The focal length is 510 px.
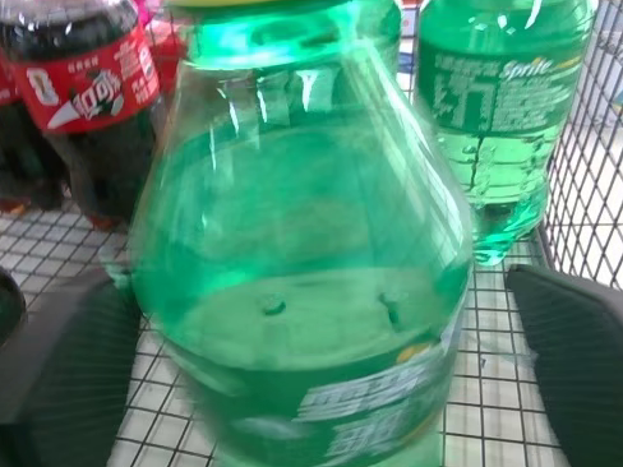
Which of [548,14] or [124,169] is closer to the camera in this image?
[548,14]

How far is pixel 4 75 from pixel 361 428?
24.5 cm

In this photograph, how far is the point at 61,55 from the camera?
0.206 meters

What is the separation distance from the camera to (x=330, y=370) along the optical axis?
80 millimetres

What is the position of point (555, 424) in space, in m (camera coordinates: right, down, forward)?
(0.039, 0.031, 0.083)

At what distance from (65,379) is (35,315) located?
0.011m

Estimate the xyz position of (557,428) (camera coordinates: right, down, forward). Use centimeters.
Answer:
(4.0, 3.1, 8.2)

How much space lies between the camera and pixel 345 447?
0.092 m

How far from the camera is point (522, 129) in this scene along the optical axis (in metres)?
0.201

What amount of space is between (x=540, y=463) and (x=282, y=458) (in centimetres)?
11.2

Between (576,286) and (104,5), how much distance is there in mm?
212

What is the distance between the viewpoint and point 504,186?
0.716 ft

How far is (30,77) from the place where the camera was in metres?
0.209

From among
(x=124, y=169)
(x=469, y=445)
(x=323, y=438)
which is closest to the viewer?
(x=323, y=438)

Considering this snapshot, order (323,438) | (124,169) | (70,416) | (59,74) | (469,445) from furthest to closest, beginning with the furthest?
(124,169) → (59,74) → (469,445) → (323,438) → (70,416)

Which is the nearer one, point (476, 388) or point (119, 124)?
point (476, 388)

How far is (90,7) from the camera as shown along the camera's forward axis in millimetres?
208

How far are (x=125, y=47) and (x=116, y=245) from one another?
0.107 meters

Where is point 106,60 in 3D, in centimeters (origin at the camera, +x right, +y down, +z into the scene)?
(-8.9, -7.5, 21.5)

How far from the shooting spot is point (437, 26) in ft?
0.623

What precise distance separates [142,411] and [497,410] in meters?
0.131

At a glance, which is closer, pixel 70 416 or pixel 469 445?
pixel 70 416

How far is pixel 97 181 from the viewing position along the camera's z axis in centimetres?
24.7
